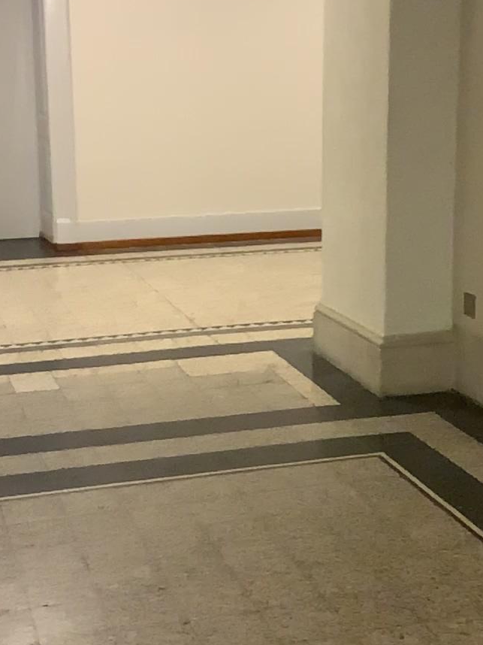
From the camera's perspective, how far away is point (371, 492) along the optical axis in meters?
4.17

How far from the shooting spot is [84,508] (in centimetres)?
402

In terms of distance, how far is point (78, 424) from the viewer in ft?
15.8

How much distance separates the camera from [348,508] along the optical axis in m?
4.02

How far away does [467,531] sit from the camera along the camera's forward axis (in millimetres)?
3833
